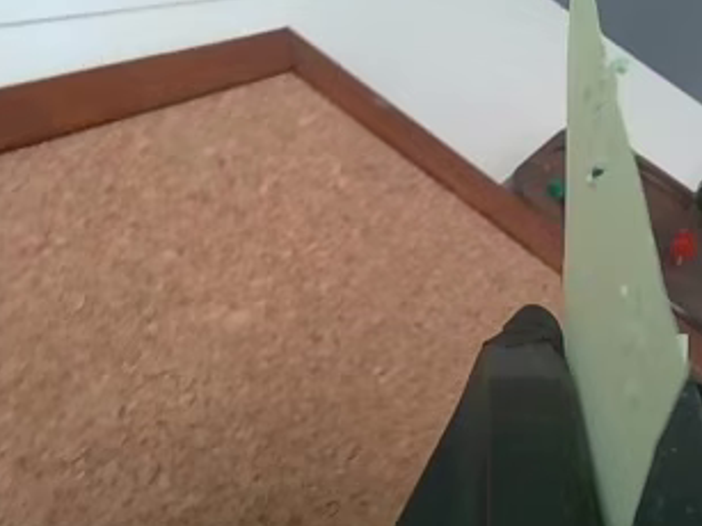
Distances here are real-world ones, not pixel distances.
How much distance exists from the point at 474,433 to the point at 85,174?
0.519ft

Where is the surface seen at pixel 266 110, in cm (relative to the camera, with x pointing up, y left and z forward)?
(4.3, 2.3, 26.0)

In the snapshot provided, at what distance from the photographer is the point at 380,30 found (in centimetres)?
37.2

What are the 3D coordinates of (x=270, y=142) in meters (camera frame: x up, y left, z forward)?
(0.032, 0.021, 0.249)

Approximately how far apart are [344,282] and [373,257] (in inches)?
0.59

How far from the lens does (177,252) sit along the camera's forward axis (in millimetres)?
201

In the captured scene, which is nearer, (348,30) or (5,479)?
(5,479)

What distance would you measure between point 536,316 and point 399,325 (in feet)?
0.377

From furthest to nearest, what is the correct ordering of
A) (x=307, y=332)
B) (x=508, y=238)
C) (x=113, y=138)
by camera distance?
(x=508, y=238) → (x=113, y=138) → (x=307, y=332)

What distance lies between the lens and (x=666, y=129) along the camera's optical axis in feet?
1.414

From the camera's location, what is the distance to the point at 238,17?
13.00 inches

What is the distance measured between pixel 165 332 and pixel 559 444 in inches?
4.97

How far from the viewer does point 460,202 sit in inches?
10.40

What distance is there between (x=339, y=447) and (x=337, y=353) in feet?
0.083

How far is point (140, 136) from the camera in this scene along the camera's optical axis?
8.99 inches

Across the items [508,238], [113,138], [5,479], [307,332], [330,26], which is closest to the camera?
[5,479]

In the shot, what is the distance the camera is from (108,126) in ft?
0.741

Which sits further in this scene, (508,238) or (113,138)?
(508,238)

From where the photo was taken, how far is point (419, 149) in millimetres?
274

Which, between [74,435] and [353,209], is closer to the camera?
[74,435]

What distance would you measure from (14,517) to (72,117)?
107 millimetres

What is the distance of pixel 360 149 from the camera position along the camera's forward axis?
0.868 feet

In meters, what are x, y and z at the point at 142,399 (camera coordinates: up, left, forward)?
(-0.024, 0.036, 0.167)
